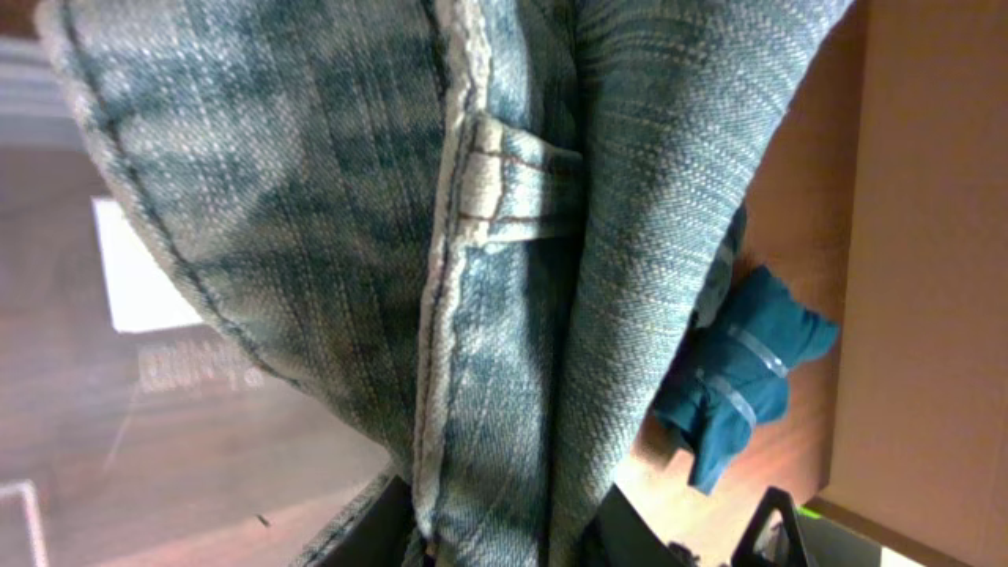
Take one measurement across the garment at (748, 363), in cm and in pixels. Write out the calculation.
Real size ≈ 18.5 cm
Endpoints: (685, 441), (798, 303)
Size in pixels = √((798 − 685)² + (441 − 303)²) = 178 px
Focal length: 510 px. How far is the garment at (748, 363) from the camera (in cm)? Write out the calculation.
Depth = focal length × real size ÷ size in pixels = 510 × 18.5 ÷ 178 = 53.0 cm
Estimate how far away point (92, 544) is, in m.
0.282
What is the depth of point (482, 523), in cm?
7.3
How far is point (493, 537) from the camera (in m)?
0.074
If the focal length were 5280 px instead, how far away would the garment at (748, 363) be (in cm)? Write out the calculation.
Depth = focal length × real size ÷ size in pixels = 5280 × 18.5 ÷ 178 = 548.8 cm
